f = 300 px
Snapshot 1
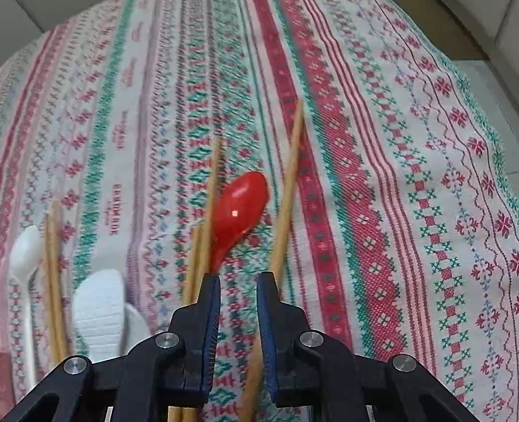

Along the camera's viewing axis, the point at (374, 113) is 195 mm out.
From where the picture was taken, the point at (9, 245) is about 213 mm away.
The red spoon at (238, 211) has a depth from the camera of 177 mm.
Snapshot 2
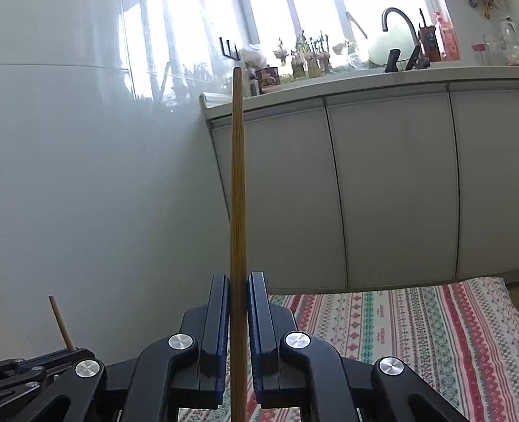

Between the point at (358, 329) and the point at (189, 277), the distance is 524 mm.
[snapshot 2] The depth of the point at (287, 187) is 1008 mm.
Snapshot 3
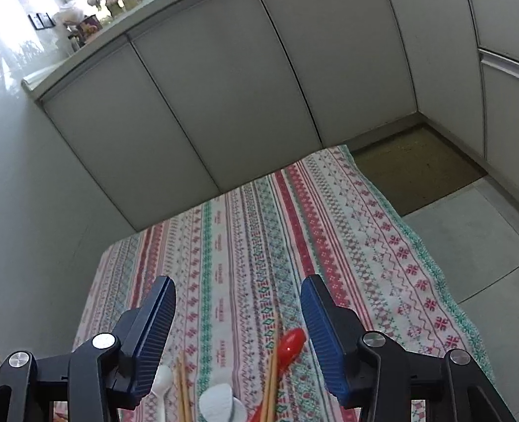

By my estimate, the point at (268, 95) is 922 mm from the camera.
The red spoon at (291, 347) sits 325 mm from the camera.
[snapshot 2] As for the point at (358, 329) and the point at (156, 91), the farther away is the point at (156, 91).
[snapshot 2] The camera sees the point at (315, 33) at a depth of 1427 mm.
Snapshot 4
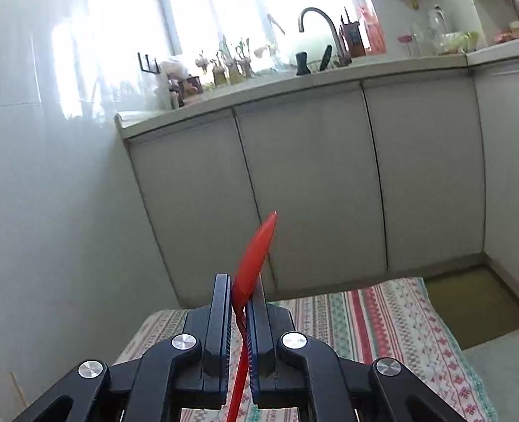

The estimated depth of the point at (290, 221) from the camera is 993 mm.
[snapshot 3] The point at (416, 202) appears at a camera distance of 824 mm.
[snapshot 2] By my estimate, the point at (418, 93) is 786 mm from the camera.
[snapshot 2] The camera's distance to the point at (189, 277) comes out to 849 mm.
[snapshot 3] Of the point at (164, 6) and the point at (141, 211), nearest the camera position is the point at (164, 6).
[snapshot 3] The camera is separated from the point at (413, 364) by 72 mm.
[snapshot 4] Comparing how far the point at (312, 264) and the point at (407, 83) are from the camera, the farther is the point at (312, 264).
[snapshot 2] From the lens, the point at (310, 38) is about 1411 mm away.
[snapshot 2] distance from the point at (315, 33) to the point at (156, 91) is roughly 1091 mm
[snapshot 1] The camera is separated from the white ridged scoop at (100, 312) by 165 mm.
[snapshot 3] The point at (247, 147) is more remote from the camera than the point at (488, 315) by 524 mm.
